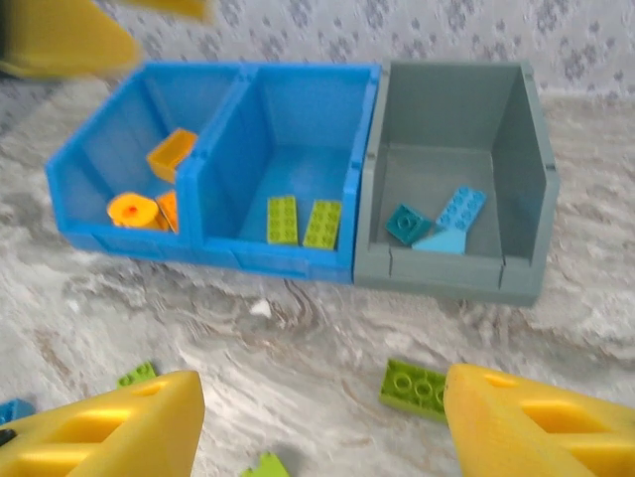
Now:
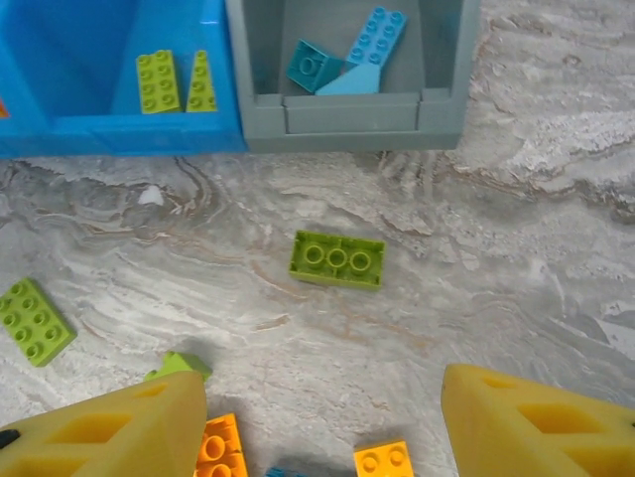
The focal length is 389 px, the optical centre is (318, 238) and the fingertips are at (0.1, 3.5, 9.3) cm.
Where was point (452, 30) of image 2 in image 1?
[532, 214]
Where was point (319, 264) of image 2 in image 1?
[407, 393]
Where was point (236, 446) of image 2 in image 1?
out of view
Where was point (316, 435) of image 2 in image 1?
out of view
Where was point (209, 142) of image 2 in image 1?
[322, 273]
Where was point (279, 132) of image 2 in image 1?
[382, 274]
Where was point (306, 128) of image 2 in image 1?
[405, 274]
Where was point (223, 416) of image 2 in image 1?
out of view
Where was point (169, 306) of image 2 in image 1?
[264, 409]
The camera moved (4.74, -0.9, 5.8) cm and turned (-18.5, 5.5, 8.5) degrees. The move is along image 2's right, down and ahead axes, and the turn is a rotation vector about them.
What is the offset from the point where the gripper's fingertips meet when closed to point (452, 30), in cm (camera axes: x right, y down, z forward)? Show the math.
In image 1: (532, 214)
Lens distortion: small
With the camera's turn undone = (532, 214) rotated by (18.5, -5.5, -8.5) degrees = (486, 54)
Shift in x = 486 - 452 = 34 px
Pixels from centre = 486 - 318 = 168 px
Depth = (focal length * move right - pixels from centre * move ahead) / shift = (389 * 4.74 - 168 * 5.8) / 34 = (1843.86 - 974.4) / 34 = 869.46 / 34 = 25.6 cm
Right of the camera ≈ 8.9 cm
Down from the camera ≈ -13.9 cm
From the fingertips = (right, down, depth) - fingertips = (8.9, -13.9, 25.6) - (0.1, 3.5, 9.3) = (8.8, -17.4, 16.3) cm
Between the fingers? no
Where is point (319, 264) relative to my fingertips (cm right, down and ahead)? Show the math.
In image 1: (407, 393)
Lens distortion: small
With the camera's turn undone = (407, 393) rotated by (18.5, -5.5, -8.5) degrees = (375, 248)
Shift in x = 375 - 319 = 56 px
Pixels from centre = 375 - 318 = 57 px
Depth = (focal length * move right - pixels from centre * move ahead) / shift = (389 * 4.74 - 57 * 5.8) / 56 = (1843.86 - 330.6) / 56 = 1513.26 / 56 = 27.0 cm
Right of the camera = (x - centre x) * depth / focal length = (319 - 318) * 27.0 / 389 = 0.1 cm
Down from the camera = (y - centre y) * depth / focal length = (264 - 238) * 27.0 / 389 = 1.8 cm
From the fingertips = (right, down, depth) - fingertips = (0.1, 1.8, 27.0) - (0.1, 3.5, 9.3) = (0.0, -1.7, 17.7) cm
Between the fingers? no
